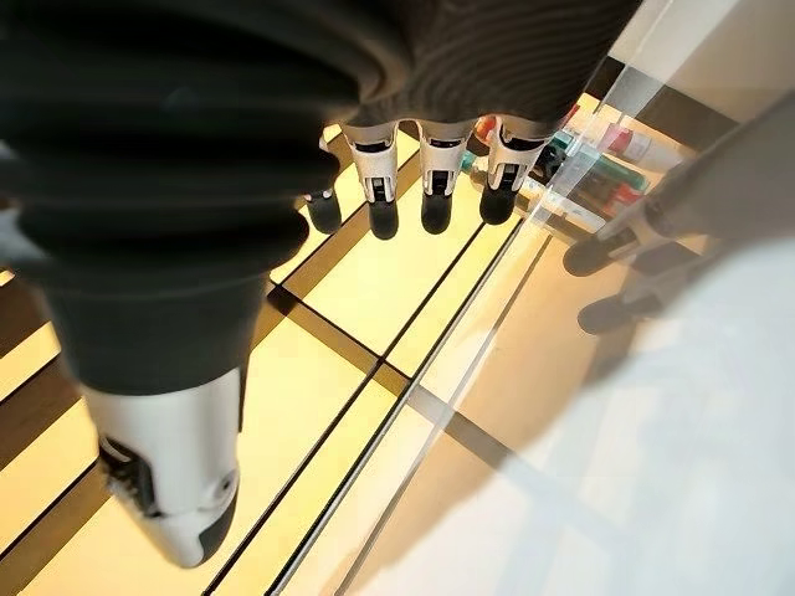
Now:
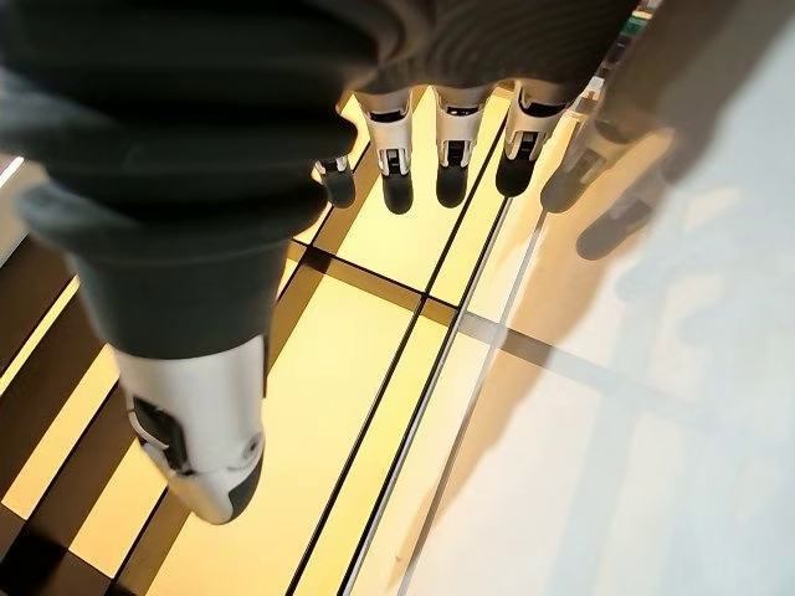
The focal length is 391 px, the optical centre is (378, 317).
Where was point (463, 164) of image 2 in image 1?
moved
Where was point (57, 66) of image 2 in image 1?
on the gripper
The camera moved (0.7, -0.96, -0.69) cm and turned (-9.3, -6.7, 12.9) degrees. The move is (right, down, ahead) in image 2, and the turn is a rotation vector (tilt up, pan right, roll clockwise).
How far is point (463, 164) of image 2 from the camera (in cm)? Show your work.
In image 1: it moved, so can't triangulate
Depth ≈ 15.1 cm
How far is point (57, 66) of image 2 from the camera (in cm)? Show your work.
In image 1: it moves with the camera, so can't triangulate
Depth ≈ 4.1 cm
